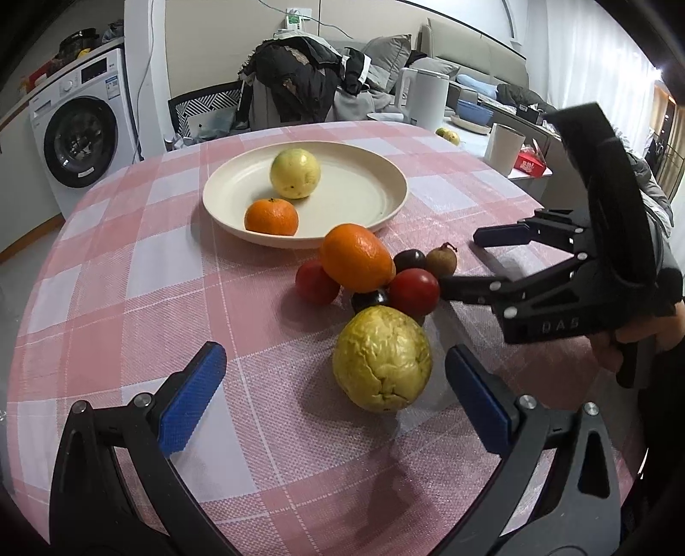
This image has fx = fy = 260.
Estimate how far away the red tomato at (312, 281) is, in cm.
18.1
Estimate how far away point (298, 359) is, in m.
0.161
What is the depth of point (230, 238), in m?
0.241
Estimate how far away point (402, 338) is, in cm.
11.7
